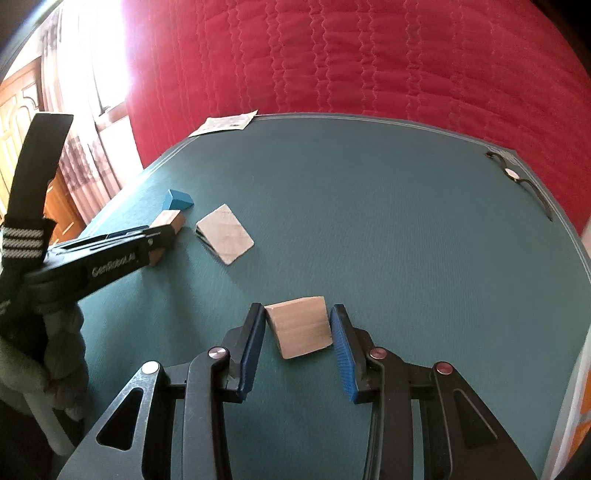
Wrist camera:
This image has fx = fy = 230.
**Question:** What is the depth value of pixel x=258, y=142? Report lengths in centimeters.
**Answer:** 34.0 cm.

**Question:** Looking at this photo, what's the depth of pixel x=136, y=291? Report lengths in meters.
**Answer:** 0.159 m.

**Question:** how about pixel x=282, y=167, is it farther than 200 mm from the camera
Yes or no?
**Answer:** Yes.

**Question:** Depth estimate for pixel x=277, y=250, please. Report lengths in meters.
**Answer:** 0.176 m.

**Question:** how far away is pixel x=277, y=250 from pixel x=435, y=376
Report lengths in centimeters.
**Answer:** 13.9 cm.

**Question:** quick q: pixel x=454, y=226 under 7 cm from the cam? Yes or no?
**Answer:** No.

